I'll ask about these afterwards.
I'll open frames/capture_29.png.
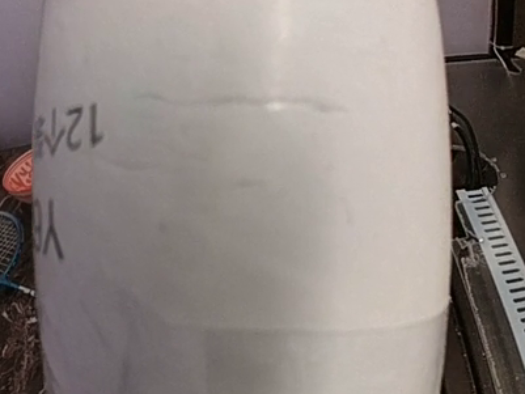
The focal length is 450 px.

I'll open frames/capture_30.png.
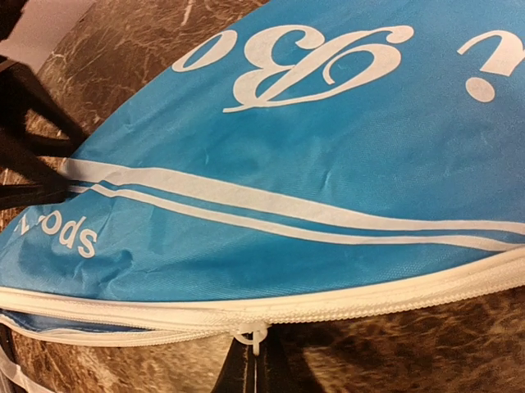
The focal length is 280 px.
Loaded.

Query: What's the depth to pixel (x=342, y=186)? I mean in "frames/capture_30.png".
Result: Pixel (x=342, y=186) sits 8.5 cm from the camera.
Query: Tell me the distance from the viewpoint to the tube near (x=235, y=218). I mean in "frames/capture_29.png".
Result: Seen from the camera, the tube near (x=235, y=218) lies at a depth of 4.5 cm.
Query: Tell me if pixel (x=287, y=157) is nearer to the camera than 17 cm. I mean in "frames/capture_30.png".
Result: yes
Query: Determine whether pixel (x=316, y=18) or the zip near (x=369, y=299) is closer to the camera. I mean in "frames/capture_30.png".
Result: Of pixel (x=316, y=18) and the zip near (x=369, y=299), the camera is closer to the zip near (x=369, y=299).
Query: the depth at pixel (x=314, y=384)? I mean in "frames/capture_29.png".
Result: The picture puts pixel (x=314, y=384) at a depth of 4.5 cm.
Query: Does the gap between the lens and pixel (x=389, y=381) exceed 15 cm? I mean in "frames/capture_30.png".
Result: no
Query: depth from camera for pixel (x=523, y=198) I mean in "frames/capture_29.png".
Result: Pixel (x=523, y=198) is at a depth of 43.9 cm.
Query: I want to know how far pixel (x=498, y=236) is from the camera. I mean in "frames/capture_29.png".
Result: Relative to the camera, pixel (x=498, y=236) sits at a depth of 40.8 cm.
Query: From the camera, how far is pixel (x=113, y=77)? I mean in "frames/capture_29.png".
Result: Looking through the camera, pixel (x=113, y=77) is about 4.7 cm away.
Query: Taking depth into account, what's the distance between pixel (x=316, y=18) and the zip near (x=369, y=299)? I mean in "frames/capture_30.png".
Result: The segment joining pixel (x=316, y=18) and the zip near (x=369, y=299) has a length of 11.6 cm.
